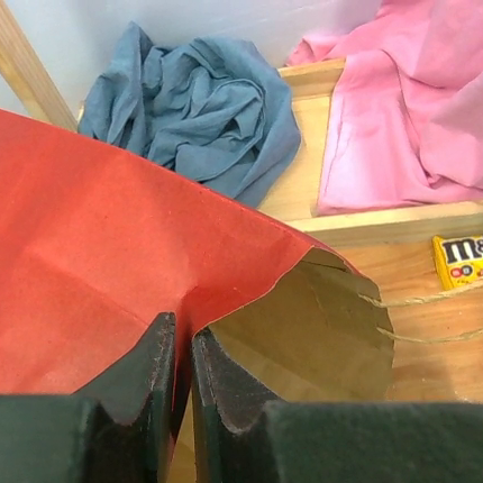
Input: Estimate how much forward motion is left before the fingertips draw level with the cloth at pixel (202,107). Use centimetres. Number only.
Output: 37.3
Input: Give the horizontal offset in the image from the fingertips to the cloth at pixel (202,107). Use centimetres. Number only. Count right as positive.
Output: 1.4
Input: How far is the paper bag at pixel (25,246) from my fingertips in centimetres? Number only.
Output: 9.3
